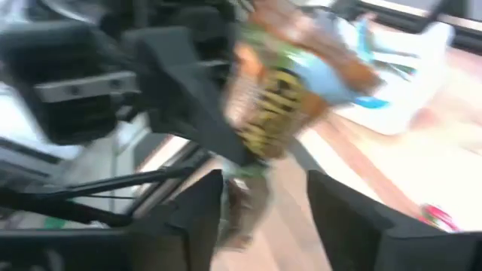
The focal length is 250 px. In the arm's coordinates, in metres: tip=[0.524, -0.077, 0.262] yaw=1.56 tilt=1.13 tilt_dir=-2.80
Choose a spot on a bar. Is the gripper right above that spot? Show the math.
Bar: pixel (283, 98)
Going straight down, the gripper lands at: (265, 178)
Error right in the picture ≈ 0.026 m
Error up in the picture ≈ 0.012 m
Picture right, in the arm's axes = (cos(yaw), sin(yaw)) = (cos(1.56), sin(1.56)) = (0.011, 1.000)
Picture up, in the arm's axes = (-sin(yaw), cos(yaw)) = (-1.000, 0.011)
Move = error right · picture right + error up · picture up = 0.026 · (0.011, 1.000) + 0.012 · (-1.000, 0.011) = (-0.012, 0.026) m
Goal = tip + move = (0.524, -0.077) + (-0.012, 0.026) = (0.512, -0.051) m
Distance to move = √((-0.012)² + 0.026²) = 0.029 m
Lined up (within 0.02 m)? 0.029 ≥ 0.02, so no
